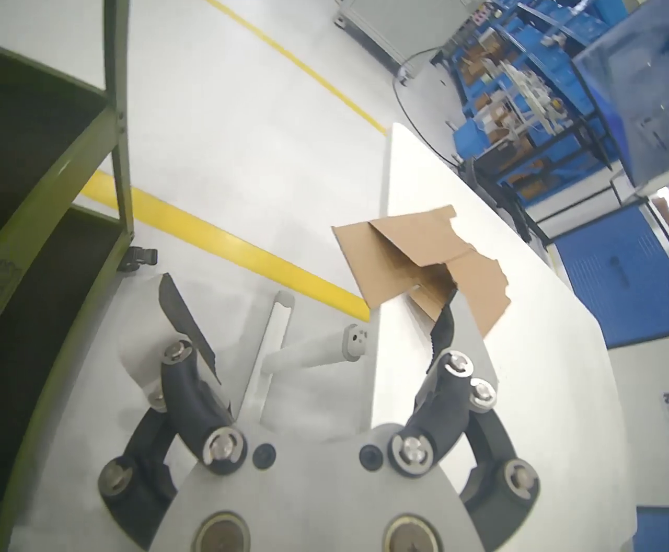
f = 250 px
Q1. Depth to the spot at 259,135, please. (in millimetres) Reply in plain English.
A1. The camera is separated from the spot at 259,135 by 1125 millimetres.

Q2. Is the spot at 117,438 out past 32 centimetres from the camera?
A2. Yes.

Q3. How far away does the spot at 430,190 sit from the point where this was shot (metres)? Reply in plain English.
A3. The distance from the camera to the spot at 430,190 is 0.361 metres.

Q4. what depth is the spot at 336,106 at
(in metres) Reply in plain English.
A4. Relative to the camera, the spot at 336,106 sits at a depth of 1.603 metres.

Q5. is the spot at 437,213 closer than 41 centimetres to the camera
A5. Yes.

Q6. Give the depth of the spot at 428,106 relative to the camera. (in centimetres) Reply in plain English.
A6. The range from the camera to the spot at 428,106 is 273.6 centimetres.

